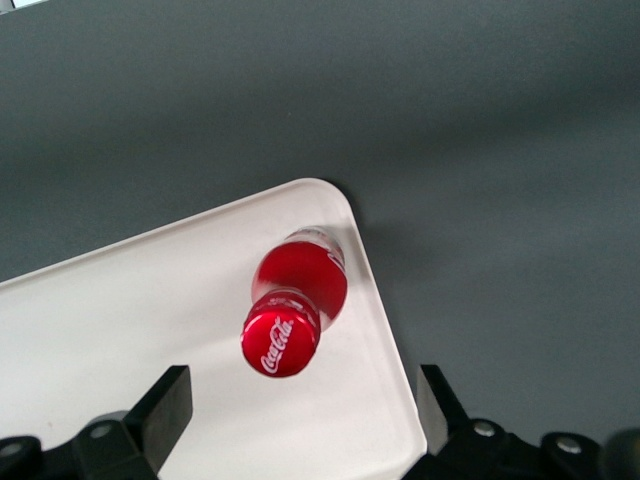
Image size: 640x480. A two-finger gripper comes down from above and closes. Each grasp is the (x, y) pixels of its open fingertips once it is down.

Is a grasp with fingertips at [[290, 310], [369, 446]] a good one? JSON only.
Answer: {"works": false, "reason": "finger_hits_object"}

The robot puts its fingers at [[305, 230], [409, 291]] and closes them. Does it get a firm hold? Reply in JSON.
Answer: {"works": false, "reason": "misses"}

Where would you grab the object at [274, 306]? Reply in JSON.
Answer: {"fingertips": [[231, 297], [343, 333]]}

